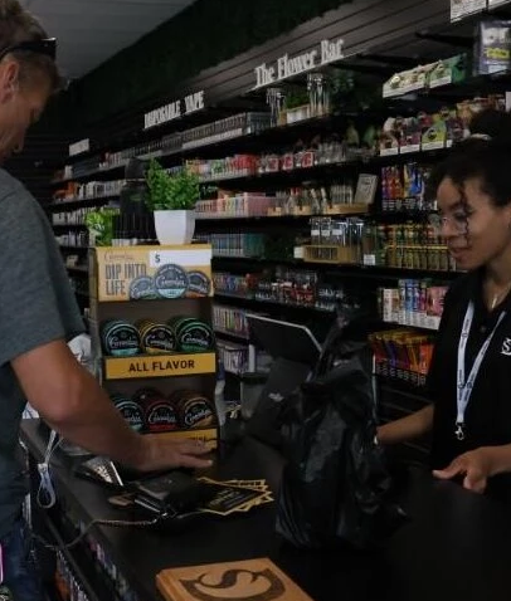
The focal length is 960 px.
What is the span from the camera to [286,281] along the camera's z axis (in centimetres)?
633

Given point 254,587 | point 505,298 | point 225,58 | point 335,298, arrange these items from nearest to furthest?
point 254,587
point 505,298
point 335,298
point 225,58

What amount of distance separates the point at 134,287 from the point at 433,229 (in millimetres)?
2362

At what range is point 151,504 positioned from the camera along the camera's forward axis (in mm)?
1870

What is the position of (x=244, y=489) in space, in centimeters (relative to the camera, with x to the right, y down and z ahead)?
(-2, 40, 203)

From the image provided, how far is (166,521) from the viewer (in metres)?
1.81

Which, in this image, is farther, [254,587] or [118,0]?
[118,0]

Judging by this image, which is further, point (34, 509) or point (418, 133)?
point (418, 133)

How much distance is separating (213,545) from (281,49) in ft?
17.8

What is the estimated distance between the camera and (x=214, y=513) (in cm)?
188

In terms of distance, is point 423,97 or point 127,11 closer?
point 423,97

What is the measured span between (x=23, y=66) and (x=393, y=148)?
3320 millimetres

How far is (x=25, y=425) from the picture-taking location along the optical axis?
2913mm

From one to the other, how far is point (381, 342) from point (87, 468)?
313 cm

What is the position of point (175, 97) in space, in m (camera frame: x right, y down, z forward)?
(-0.74, -1.88, 8.86)

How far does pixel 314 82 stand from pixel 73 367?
4.41 m

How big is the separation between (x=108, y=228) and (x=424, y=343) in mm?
2533

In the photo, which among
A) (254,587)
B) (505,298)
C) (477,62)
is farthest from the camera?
(477,62)

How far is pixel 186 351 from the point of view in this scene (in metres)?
2.61

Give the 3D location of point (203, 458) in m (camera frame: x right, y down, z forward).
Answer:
(-0.13, 0.39, 2.33)

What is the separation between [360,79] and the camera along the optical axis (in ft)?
18.0

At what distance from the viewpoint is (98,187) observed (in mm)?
10846

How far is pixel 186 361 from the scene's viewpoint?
260 centimetres
